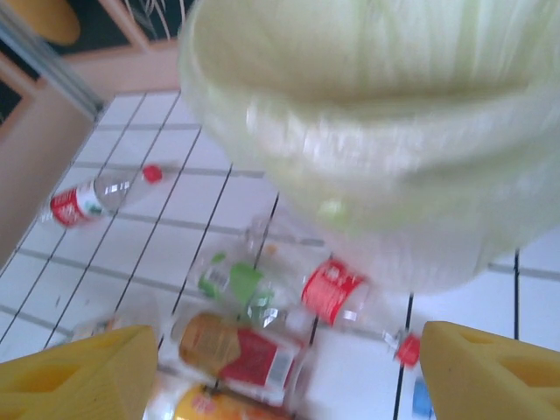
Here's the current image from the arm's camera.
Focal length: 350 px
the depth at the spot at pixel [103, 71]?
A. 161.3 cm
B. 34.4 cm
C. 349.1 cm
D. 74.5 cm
D
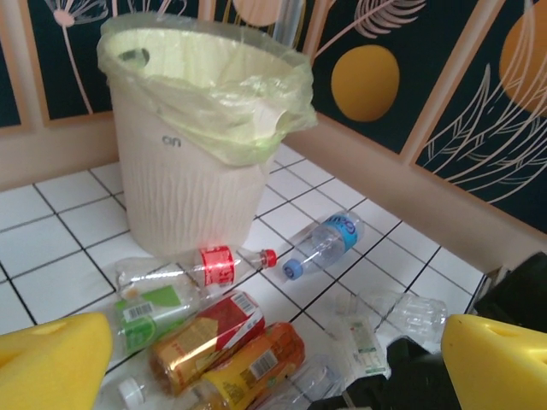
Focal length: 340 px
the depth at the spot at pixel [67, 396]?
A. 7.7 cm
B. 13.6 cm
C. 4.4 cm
A
